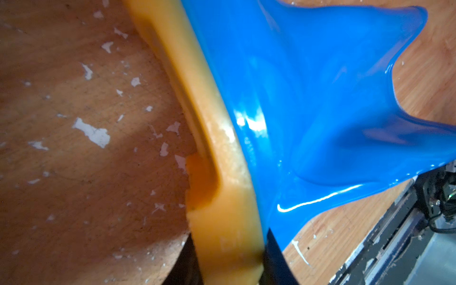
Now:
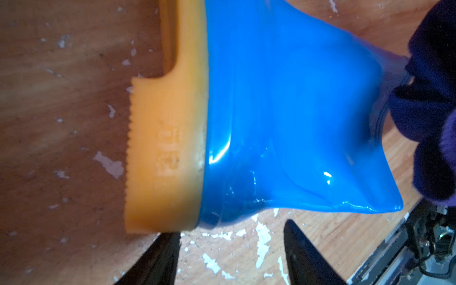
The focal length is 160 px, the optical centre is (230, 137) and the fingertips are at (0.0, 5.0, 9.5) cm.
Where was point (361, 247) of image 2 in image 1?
[371, 209]
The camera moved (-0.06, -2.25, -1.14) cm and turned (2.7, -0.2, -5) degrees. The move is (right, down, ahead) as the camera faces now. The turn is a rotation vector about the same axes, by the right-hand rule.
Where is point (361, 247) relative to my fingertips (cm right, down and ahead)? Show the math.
Match in image 1: (371, 209)
Lens distortion: small, but non-square pixels can throw off triangulation
Depth ≈ 20.1 cm
Right of the camera ≈ 16.5 cm
Down from the camera ≈ 12.9 cm
Offset = (right, down, depth) − fingertips = (16.5, 12.9, 20.1) − (0.0, 5.0, 9.5) = (16.5, 7.9, 10.6) cm
If I closed now, would that point be between the fingertips? no
